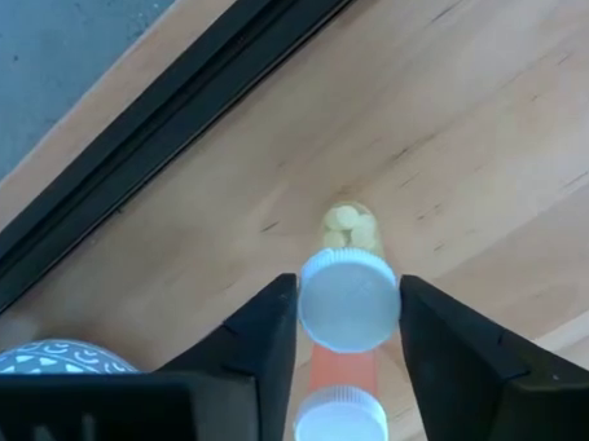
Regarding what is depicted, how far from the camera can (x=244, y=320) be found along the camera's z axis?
7.9 centimetres

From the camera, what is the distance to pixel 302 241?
0.512 feet

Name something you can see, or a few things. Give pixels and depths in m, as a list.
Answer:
- pink-red bottle (333,422): 0.110 m

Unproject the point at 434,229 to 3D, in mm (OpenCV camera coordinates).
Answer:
(51, 3, 151)

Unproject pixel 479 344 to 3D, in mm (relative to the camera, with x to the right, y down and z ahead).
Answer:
(30, 20, 67)

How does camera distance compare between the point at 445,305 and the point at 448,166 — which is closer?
the point at 445,305

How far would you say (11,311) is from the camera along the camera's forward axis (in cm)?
17.7

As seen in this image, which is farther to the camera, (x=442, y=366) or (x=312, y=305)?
(x=312, y=305)

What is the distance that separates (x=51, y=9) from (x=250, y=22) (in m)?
0.955

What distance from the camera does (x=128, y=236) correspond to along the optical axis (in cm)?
16.1

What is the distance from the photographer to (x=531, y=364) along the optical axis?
0.060 meters

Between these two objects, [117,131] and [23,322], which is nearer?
[117,131]

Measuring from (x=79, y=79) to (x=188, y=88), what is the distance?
0.911m

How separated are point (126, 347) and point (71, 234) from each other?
5.3 cm

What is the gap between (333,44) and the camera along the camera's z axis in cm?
13.4

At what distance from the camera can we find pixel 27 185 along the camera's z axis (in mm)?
158

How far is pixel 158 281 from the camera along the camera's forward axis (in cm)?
16.6

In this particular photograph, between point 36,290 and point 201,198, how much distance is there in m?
0.081
